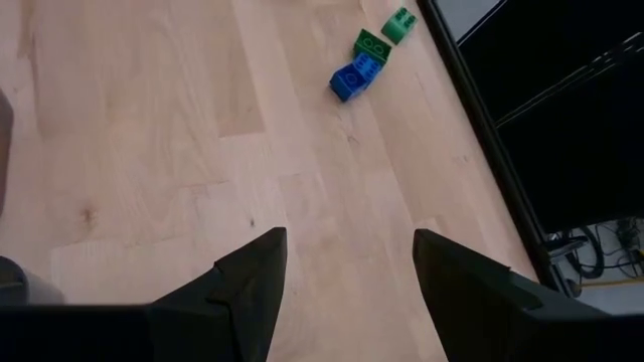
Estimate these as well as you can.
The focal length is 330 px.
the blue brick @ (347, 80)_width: 39 mm.
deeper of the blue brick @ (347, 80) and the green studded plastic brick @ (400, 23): The green studded plastic brick.
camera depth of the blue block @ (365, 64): 405 mm.
